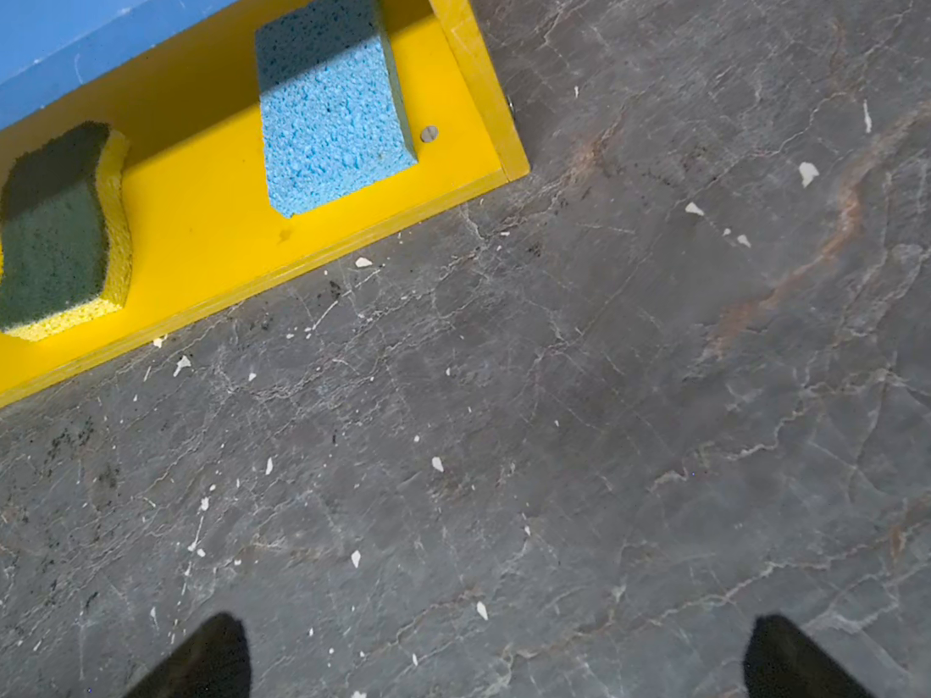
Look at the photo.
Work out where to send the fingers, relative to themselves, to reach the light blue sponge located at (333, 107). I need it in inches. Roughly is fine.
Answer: 4 inches left, 2 inches up, 10 inches forward
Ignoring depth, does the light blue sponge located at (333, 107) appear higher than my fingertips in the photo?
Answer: yes
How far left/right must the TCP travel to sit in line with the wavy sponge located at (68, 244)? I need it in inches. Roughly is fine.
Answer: 9 inches left
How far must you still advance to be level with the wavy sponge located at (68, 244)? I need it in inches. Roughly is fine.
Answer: about 9 inches
